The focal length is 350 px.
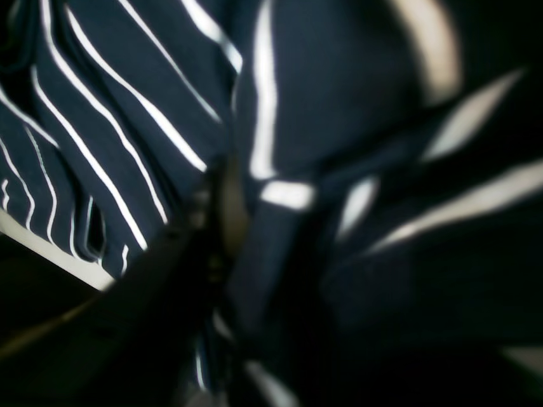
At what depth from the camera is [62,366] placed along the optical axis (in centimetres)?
4.9

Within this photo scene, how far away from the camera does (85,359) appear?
0.051 metres

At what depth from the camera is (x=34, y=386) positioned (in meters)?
0.045

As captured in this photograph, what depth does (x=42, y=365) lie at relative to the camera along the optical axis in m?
0.049
